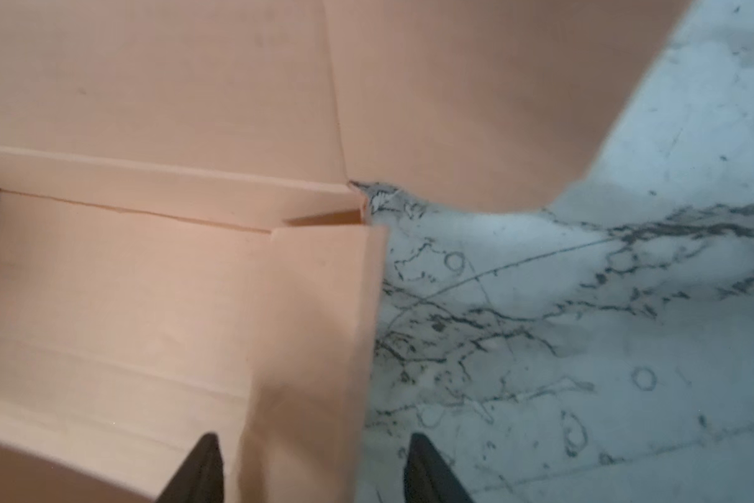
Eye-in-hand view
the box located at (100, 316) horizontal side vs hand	left
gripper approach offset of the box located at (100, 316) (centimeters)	5.3
